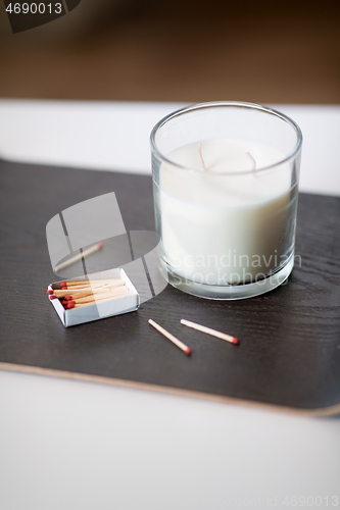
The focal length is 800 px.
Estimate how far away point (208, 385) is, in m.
0.438
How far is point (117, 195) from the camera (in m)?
0.598
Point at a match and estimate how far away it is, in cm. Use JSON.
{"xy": [210, 332], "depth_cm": 47.0}
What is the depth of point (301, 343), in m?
0.461
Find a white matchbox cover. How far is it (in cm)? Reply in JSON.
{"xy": [99, 306], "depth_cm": 47.5}
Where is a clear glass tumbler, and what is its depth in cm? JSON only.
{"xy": [225, 198], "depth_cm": 45.1}
